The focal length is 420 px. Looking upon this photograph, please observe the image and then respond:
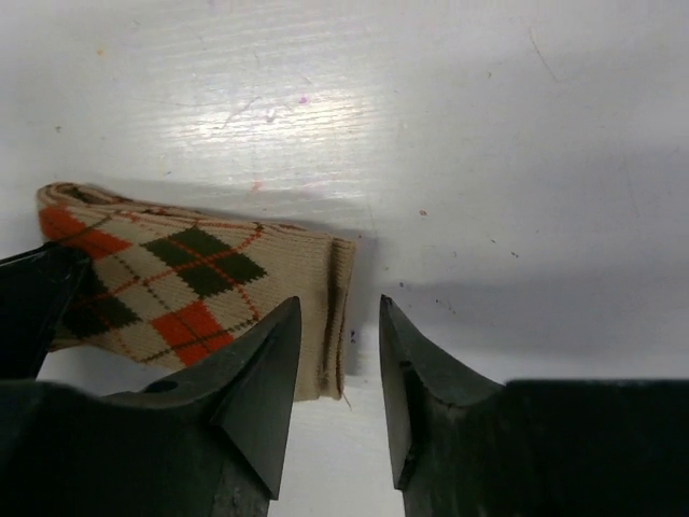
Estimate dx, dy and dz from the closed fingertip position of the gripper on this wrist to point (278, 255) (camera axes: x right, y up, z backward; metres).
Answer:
(-0.027, 0.019, -0.031)

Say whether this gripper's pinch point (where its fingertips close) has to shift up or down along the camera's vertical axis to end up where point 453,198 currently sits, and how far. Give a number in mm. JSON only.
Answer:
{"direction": "up", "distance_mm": 41}

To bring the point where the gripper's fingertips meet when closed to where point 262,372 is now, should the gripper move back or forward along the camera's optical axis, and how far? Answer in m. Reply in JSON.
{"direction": "back", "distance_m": 0.059}

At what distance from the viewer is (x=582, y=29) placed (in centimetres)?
14.6

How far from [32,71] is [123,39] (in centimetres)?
5.2

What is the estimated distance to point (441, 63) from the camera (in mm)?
158

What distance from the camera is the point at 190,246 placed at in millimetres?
186

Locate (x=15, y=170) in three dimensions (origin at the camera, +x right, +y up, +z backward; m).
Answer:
(-0.170, 0.043, -0.211)

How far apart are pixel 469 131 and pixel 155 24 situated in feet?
0.46

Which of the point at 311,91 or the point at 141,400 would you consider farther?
the point at 311,91

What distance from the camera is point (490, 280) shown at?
0.17 m

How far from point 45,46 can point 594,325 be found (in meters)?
0.27

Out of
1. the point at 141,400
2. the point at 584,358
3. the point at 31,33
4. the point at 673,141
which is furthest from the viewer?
the point at 31,33

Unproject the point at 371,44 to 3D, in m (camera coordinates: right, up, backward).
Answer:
(0.007, 0.081, -0.162)

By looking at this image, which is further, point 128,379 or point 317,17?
point 128,379

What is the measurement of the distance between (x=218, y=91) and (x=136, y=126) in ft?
0.15

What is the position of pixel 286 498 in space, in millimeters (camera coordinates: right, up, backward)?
(-35, -126, -219)

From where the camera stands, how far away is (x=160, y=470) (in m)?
0.05

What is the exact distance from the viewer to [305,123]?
0.17m

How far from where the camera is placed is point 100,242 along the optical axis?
0.19 metres

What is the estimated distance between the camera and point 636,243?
0.16 metres

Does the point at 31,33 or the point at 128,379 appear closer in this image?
the point at 31,33

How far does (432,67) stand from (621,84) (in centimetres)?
6.7

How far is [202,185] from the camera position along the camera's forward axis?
0.624 feet

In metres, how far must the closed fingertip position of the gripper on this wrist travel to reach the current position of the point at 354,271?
0.04

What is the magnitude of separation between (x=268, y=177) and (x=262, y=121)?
23 mm

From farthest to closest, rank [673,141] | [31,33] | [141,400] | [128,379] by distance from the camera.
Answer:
[128,379] > [31,33] > [673,141] > [141,400]
